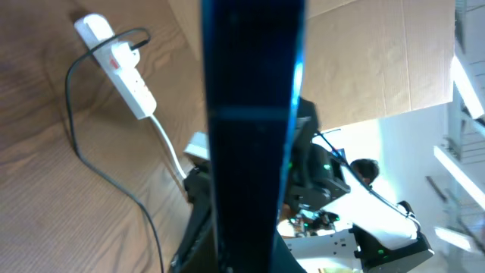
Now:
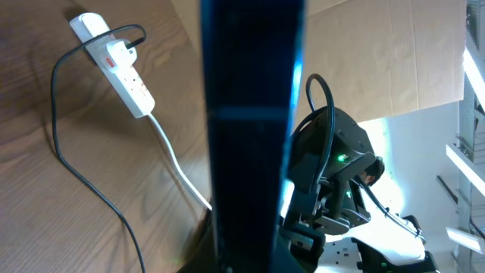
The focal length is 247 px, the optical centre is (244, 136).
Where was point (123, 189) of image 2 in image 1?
[127, 189]
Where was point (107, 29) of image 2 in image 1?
[111, 31]
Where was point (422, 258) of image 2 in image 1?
moved
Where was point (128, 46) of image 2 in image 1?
[132, 48]
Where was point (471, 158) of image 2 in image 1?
[459, 158]
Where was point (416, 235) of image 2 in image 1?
moved
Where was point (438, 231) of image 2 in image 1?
[427, 230]
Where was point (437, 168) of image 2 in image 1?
[426, 169]
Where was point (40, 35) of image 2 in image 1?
[47, 36]
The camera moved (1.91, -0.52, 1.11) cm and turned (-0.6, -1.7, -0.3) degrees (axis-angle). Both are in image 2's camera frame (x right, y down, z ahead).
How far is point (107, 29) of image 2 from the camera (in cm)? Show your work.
Match in image 1: (111, 31)
Lens distortion: small
Without the rotation = (111, 31) rotated by (0.6, 1.7, 0.3) degrees = (120, 29)
Disparity in x = 120 − 107 = 13 px
Pixels from centre = 120 − 244 = -124 px
Depth = (focal length × move right − pixels from centre × move ahead) ÷ disparity = (247 × 1.91 − (-124) × 1.11) ÷ 13 = (471.77 − (-137.64)) ÷ 13 = 609.41 ÷ 13 = 46.9 cm
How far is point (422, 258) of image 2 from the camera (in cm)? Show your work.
Match in image 1: it moved, so can't triangulate
Estimated depth ≈ 37.2 cm
